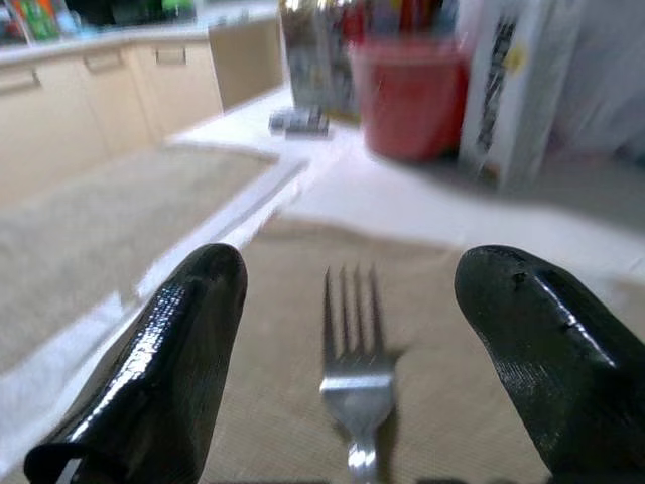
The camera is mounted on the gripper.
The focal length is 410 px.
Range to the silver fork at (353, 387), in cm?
14.6 cm.

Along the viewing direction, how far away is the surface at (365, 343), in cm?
16.4 cm.

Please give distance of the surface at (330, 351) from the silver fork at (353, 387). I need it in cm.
2.0 cm.

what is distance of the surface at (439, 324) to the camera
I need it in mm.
170 mm.

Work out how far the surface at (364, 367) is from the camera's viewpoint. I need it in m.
0.154 m.

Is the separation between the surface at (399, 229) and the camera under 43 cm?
Yes.

